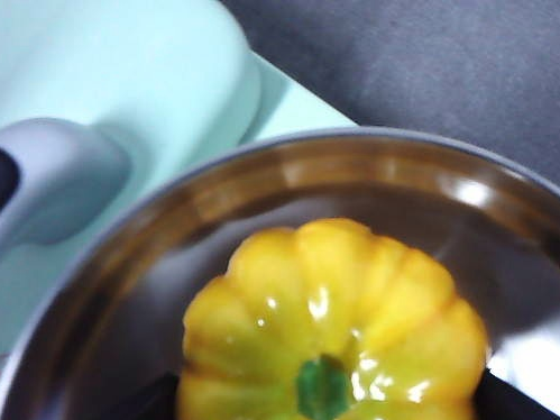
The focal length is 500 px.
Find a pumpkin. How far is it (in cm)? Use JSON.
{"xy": [330, 376], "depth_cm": 9.9}
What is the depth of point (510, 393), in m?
0.11
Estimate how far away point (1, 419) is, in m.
0.11
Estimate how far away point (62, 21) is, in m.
0.17
